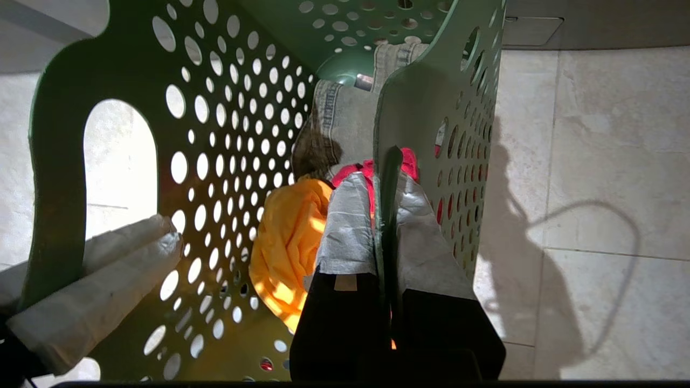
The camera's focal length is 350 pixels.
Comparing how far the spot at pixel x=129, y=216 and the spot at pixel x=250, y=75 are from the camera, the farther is the spot at pixel x=129, y=216.
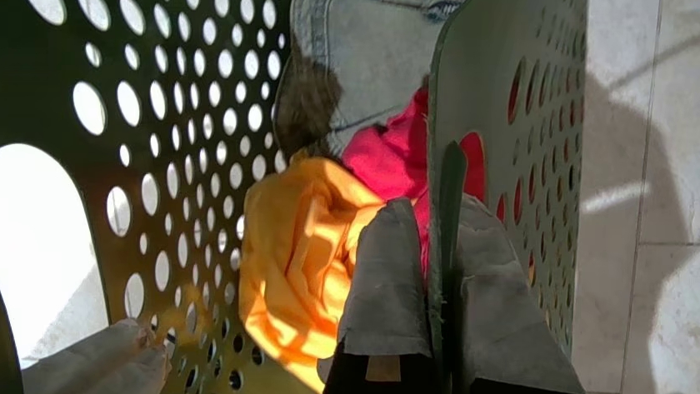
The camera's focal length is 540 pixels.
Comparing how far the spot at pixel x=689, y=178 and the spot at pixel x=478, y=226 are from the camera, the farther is the spot at pixel x=689, y=178.
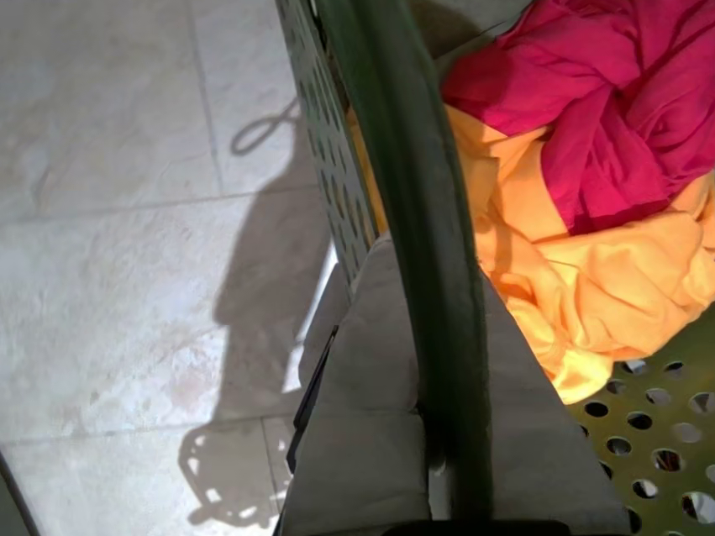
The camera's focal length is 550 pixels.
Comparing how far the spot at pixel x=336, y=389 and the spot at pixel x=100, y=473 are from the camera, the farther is the spot at pixel x=100, y=473.
